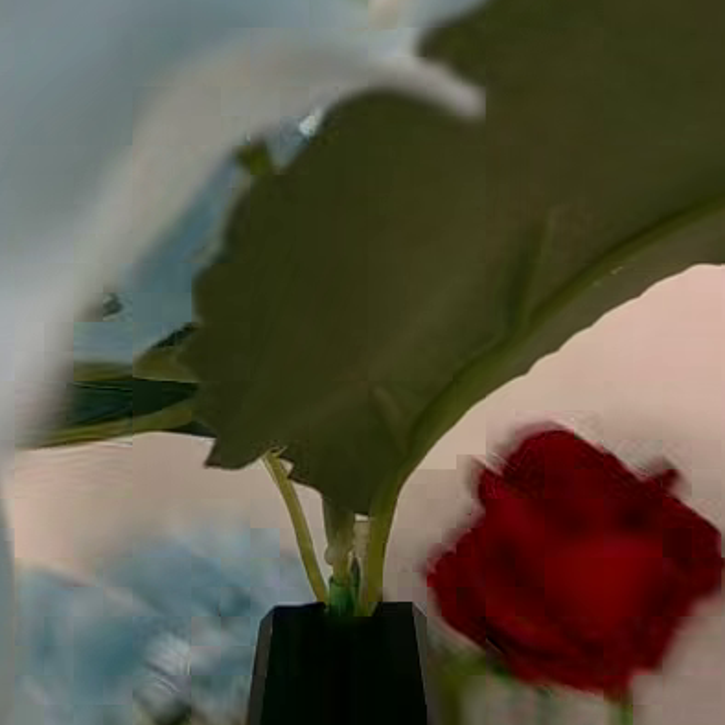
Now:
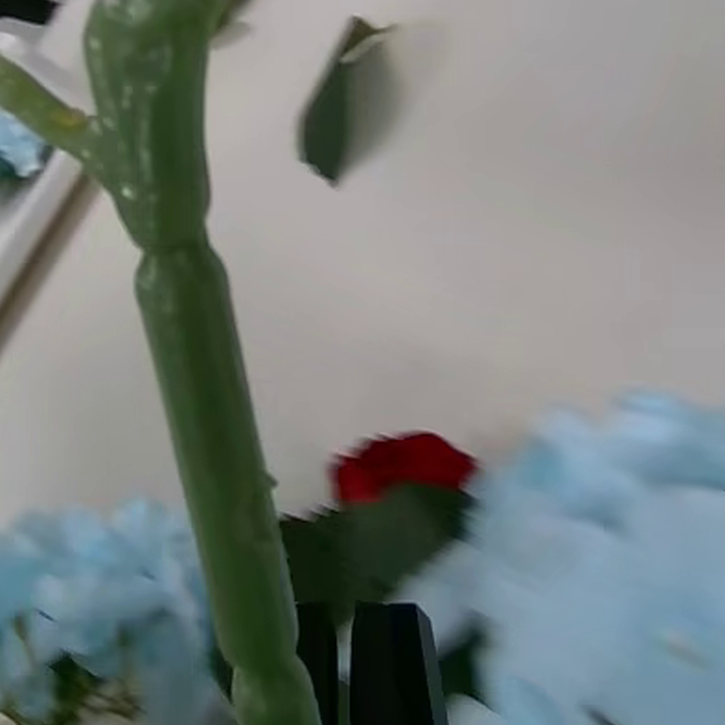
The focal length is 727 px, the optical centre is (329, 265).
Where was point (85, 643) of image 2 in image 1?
[211, 696]
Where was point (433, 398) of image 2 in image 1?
[541, 386]
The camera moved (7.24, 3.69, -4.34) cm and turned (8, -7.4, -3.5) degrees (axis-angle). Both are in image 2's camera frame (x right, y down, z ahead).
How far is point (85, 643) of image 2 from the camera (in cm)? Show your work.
Same point in image 1: (211, 696)
Lens distortion: small
Corrected for the turn = (211, 696) rotated by (-8, 7.4, 3.5) degrees = (268, 832)
Disparity in y = 832 - 643 = 189 px
Pixels from centre = 832 - 265 = 567 px
Depth = (focal length * move down - pixels from centre * move ahead) / disparity = (727 * 3.69 - 567 * (-4.34)) / 189 = (2682.63 - (-2460.78)) / 189 = 5143.41 / 189 = 27.2 cm
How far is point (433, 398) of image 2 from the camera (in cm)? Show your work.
Same point in image 1: (541, 386)
Lens distortion: small
Corrected for the turn = (541, 386) rotated by (-8, 7.4, 3.5) degrees = (646, 519)
Disparity in x = 646 - 433 = 213 px
Pixels from centre = 646 - 329 = 317 px
Depth = (focal length * move right - pixels from centre * move ahead) / disparity = (727 * 7.24 - 317 * (-4.34)) / 213 = (5263.48 - (-1375.78)) / 213 = 6639.26 / 213 = 31.2 cm
